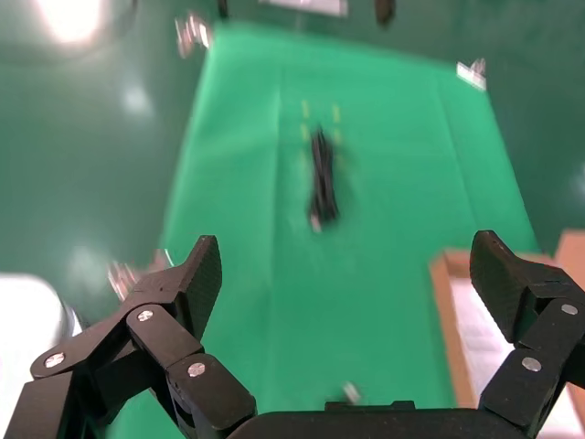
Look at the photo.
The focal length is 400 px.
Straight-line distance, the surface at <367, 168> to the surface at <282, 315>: 9.7 in.
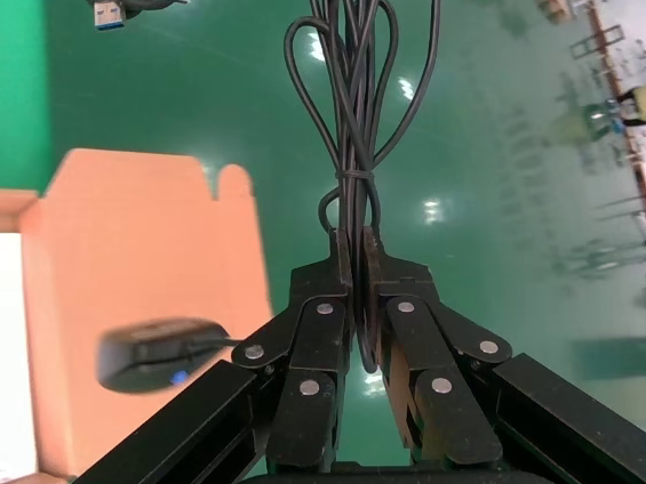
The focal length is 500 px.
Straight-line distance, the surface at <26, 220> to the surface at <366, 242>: 16.9 in.
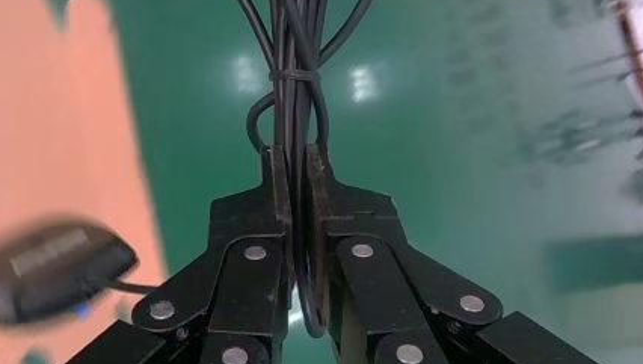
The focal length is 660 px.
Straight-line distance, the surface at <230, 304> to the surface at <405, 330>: 1.1 in.
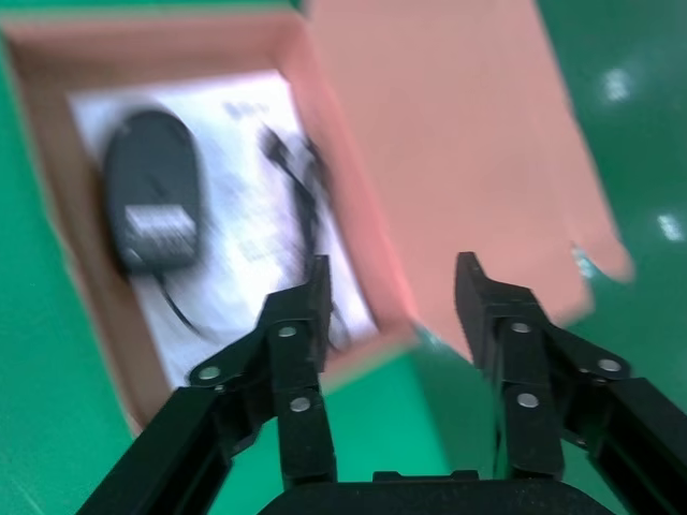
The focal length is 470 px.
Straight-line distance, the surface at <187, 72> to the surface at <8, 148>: 4.6 in.
